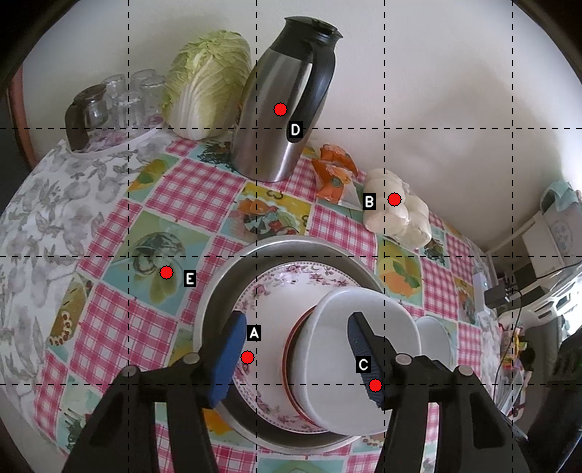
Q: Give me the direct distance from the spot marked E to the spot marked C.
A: about 256mm
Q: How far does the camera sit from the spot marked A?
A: about 194mm
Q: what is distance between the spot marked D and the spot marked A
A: about 303mm
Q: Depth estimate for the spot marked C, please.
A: about 70mm
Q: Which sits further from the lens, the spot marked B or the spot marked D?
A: the spot marked B
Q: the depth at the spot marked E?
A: about 241mm
